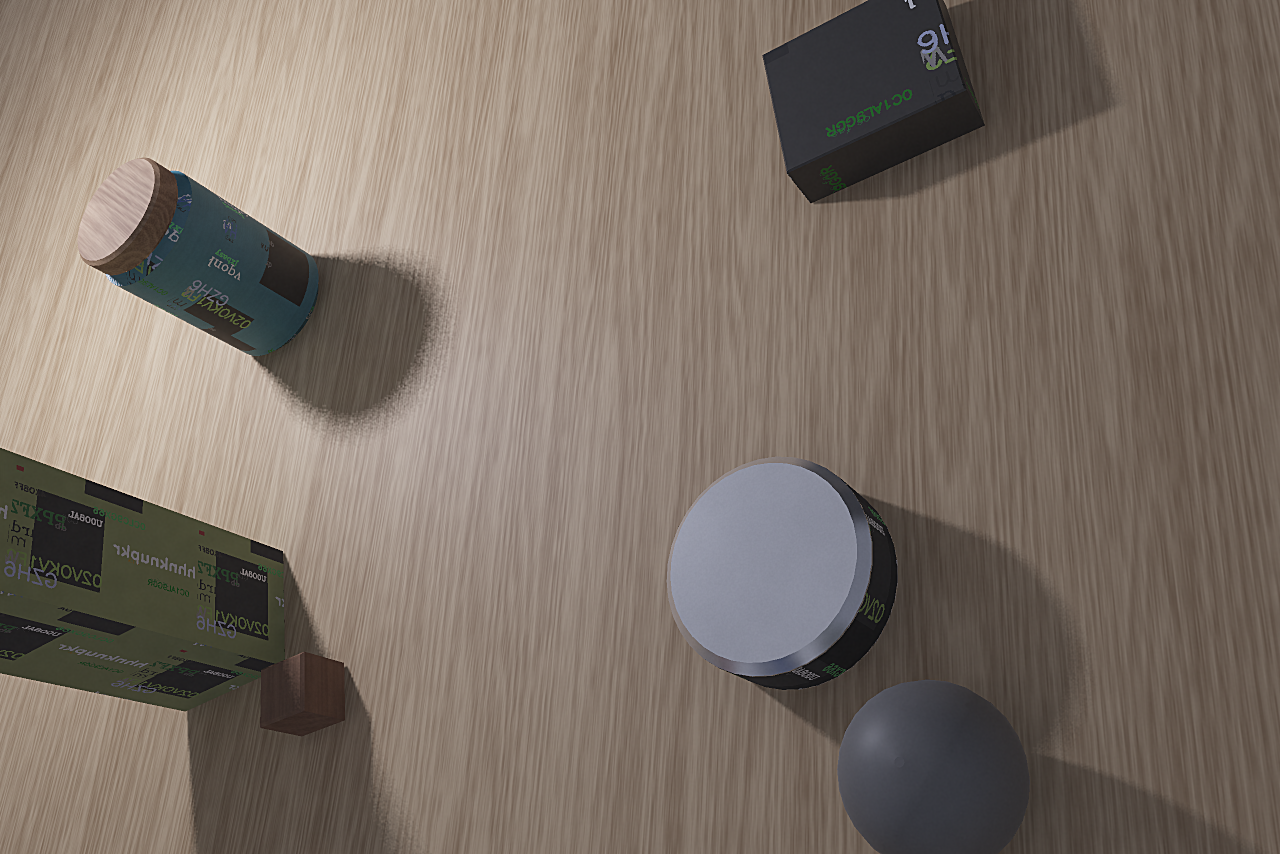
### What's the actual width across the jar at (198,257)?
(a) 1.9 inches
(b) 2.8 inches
b

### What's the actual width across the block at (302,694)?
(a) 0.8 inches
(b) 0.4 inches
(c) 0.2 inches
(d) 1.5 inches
d

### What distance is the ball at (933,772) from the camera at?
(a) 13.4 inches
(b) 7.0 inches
a

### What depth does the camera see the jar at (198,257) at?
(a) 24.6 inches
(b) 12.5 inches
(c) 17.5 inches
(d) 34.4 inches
a

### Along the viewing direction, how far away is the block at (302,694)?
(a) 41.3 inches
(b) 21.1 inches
b

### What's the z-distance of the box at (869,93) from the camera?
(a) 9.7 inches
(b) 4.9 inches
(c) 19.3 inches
c

